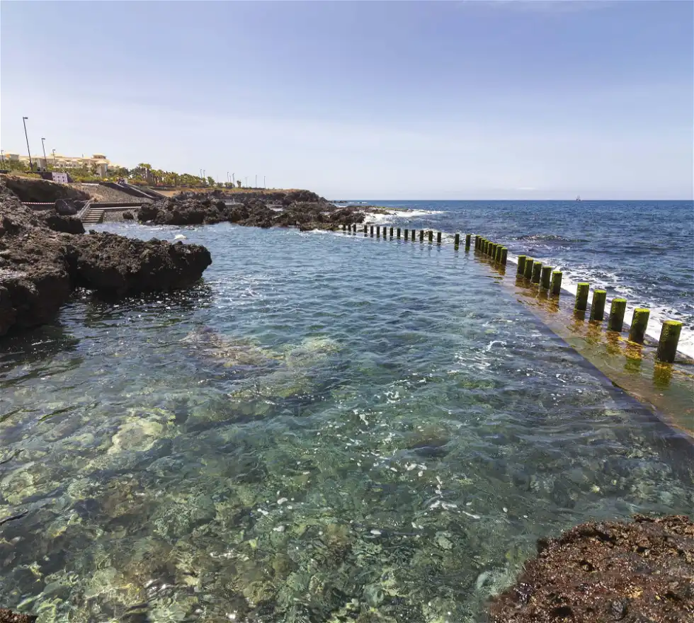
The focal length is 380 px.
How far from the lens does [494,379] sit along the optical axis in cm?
1000

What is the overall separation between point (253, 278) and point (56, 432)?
51.8 feet

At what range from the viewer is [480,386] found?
959 centimetres

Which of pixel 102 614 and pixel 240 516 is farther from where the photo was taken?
pixel 240 516

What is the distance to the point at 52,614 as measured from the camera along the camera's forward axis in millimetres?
4344

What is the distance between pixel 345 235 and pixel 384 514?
4461 centimetres

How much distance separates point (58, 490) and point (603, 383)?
38.9ft

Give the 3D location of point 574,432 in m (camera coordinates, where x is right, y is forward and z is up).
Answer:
(4.57, 7.71, -2.42)

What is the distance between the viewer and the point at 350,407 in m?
8.72

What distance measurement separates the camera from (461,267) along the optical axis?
1064 inches

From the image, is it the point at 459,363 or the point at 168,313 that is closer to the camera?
the point at 459,363

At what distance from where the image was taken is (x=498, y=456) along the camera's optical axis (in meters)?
7.00

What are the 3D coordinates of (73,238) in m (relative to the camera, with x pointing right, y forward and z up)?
(-13.80, 19.36, 3.70)

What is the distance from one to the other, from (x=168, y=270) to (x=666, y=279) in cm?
2774

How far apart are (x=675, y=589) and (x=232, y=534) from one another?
503 cm

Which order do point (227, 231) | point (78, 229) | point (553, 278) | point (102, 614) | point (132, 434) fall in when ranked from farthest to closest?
point (227, 231) > point (78, 229) > point (553, 278) > point (132, 434) > point (102, 614)

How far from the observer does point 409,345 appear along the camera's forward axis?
40.9 ft

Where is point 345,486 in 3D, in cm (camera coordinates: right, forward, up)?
(-2, 636, -291)

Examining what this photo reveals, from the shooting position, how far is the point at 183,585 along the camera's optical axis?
4.68 meters

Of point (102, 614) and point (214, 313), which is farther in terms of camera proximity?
point (214, 313)

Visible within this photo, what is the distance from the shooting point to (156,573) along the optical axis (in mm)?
4832

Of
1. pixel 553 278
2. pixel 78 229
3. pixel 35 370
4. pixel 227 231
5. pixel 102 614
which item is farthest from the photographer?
pixel 227 231

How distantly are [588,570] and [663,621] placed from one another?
949mm
